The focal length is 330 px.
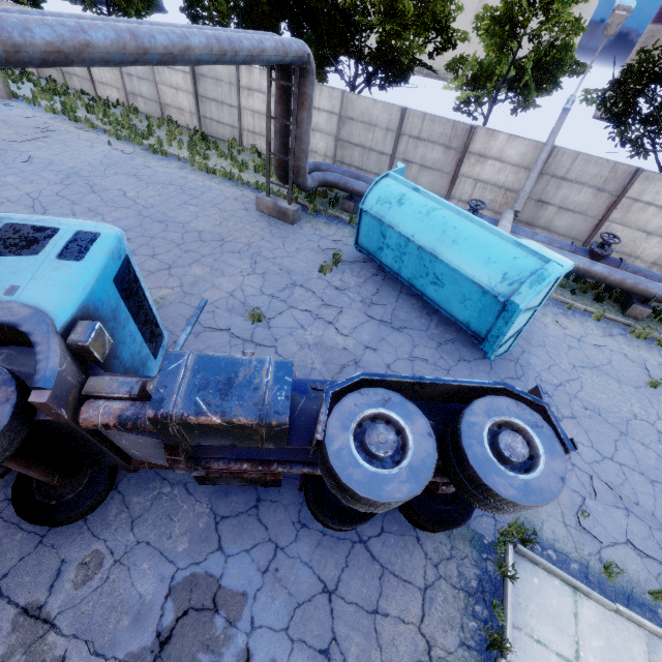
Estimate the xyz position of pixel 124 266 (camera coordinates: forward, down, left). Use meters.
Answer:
(5.70, -1.11, 3.55)

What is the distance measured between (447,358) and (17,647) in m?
8.81

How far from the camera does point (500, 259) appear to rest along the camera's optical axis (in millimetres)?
7641

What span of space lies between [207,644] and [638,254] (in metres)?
17.3

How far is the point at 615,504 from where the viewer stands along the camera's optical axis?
6406 mm

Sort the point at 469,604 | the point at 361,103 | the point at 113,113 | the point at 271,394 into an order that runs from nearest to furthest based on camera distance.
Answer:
the point at 271,394
the point at 469,604
the point at 361,103
the point at 113,113

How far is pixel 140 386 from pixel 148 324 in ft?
11.6

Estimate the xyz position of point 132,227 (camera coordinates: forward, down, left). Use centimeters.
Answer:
(1102, -346, 660)

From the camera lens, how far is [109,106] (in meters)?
19.9

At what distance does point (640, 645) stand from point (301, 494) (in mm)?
5441

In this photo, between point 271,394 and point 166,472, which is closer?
point 271,394

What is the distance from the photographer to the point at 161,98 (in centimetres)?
1903

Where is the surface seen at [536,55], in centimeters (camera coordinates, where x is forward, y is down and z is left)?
(1556, -1296, -965)

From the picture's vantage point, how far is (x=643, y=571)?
561 centimetres

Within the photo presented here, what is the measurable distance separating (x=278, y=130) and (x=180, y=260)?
228 inches

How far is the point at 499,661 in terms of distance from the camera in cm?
444

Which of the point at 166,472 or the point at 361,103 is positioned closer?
the point at 166,472

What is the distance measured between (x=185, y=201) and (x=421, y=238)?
942 cm

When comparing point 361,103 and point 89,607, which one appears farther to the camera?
point 361,103

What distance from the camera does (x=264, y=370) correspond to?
3658 mm

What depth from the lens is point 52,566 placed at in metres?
4.57

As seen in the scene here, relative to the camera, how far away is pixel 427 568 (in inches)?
204

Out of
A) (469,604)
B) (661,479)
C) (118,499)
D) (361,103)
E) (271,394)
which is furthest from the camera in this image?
(361,103)
